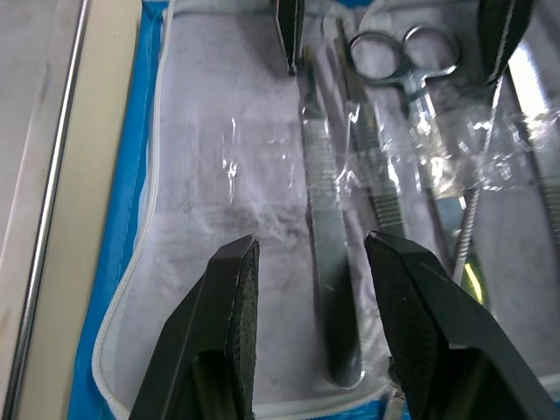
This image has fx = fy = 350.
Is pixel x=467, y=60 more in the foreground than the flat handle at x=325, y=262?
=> no
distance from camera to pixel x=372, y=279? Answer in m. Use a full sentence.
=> In camera coordinates, pixel x=372, y=279 has a depth of 0.107 m.
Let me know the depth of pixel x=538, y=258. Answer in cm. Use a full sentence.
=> The distance from the camera to pixel x=538, y=258 is 10.6 cm.
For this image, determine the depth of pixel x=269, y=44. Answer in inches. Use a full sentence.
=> Measured from the camera, pixel x=269, y=44 is 5.7 in away.
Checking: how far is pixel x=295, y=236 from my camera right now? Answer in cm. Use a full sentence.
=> In this image, the depth of pixel x=295, y=236 is roughly 11.4 cm.
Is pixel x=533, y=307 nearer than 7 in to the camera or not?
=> yes
